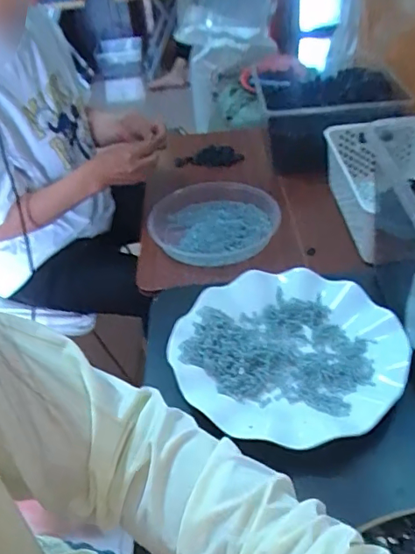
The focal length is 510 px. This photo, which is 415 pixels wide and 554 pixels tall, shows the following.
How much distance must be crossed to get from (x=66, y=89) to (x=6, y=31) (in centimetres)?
19.3

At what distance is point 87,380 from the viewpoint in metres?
0.285

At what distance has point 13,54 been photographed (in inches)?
36.59

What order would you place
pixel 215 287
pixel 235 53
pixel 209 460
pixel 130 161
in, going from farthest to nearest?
1. pixel 235 53
2. pixel 130 161
3. pixel 215 287
4. pixel 209 460

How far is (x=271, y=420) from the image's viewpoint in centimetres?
38.7

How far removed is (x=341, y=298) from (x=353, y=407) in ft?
0.383

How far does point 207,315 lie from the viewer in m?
0.462

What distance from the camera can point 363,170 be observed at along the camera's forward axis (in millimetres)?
1093

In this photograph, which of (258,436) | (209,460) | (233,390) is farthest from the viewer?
(233,390)

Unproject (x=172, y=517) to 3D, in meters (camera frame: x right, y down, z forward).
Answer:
(-0.019, 0.126, 0.265)

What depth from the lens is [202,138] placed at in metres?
1.375

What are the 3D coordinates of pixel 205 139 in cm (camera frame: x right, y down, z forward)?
(-0.6, -36.2, 137.5)

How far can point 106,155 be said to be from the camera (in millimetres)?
1142

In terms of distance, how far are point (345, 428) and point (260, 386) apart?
7.6cm

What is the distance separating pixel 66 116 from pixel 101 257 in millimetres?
304

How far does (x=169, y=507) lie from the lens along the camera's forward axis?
10.48 inches

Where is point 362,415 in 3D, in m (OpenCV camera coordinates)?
(0.113, 0.101, 0.372)

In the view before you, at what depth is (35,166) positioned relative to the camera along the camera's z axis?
3.249 feet

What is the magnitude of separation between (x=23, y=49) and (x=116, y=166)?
262 mm

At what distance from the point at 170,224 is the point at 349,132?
40.6cm

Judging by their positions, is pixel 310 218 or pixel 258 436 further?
pixel 310 218

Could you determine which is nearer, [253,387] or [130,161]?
[253,387]

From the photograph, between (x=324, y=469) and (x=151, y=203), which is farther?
(x=151, y=203)
